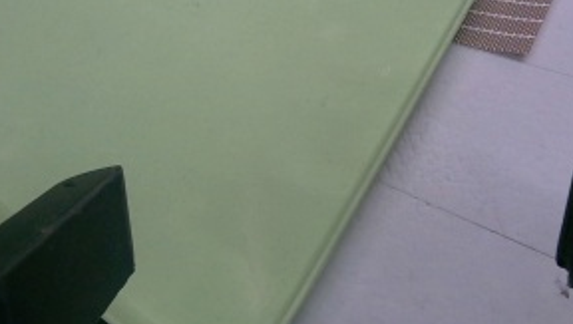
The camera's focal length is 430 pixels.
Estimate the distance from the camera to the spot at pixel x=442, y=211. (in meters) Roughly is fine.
roughly 0.18 meters
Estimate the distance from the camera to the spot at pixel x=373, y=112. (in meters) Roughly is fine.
roughly 0.21 meters
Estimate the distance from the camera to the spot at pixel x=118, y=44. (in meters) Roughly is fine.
roughly 0.29 meters
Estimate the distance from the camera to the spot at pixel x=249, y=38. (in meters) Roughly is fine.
roughly 0.26 meters
